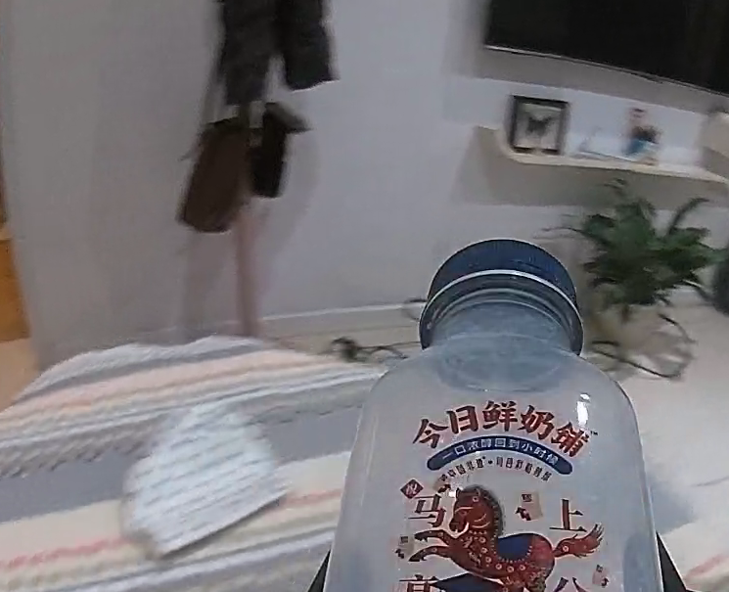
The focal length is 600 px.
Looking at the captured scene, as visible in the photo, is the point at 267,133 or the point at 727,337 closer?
the point at 267,133

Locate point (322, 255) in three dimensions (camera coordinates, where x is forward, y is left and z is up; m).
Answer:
(1.785, 0.126, 0.119)

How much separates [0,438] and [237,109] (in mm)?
1082

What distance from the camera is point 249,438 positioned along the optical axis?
1.071ft

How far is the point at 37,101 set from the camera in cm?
139.7

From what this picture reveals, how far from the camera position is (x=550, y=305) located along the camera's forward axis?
13.4 cm

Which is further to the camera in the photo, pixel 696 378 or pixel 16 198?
pixel 696 378

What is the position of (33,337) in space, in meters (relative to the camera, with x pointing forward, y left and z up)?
(1.667, 1.036, -0.078)

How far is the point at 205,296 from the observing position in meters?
1.747

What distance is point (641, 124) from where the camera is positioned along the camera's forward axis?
1802 mm

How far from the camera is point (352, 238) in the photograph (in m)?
1.779

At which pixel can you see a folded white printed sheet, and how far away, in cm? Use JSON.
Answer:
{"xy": [205, 469], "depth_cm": 30.1}

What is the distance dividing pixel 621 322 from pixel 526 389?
1.865m

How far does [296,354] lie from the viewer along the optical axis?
0.426 m

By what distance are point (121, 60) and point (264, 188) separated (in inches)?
21.93

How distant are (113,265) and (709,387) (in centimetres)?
185.1

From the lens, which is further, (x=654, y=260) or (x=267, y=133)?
(x=654, y=260)

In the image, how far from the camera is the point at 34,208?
1.517m
